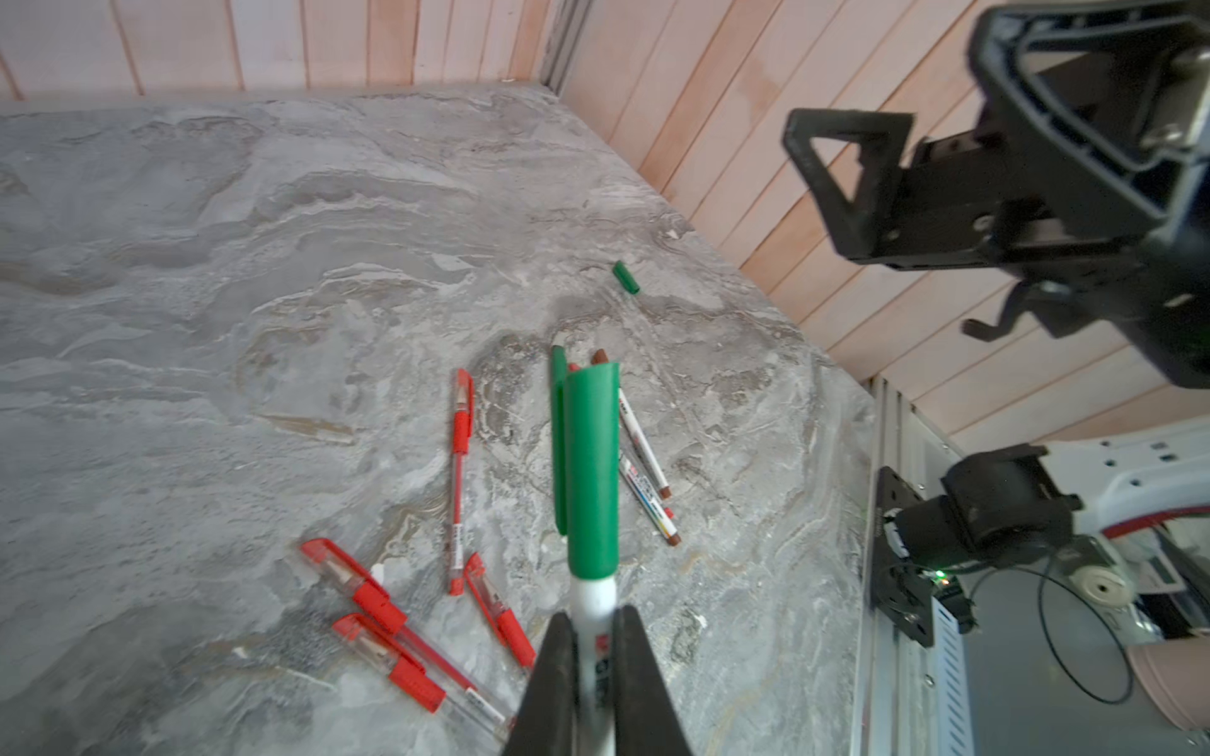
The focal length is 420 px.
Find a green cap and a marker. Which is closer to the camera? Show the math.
Green cap: pixel (586, 389), depth ≈ 7.7 cm
Marker: pixel (645, 447), depth ≈ 36.2 cm
Compare the depths: 7.7 < 36.2
Closer: green cap
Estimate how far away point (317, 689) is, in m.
0.199
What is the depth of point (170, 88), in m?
0.354
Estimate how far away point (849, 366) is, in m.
0.710
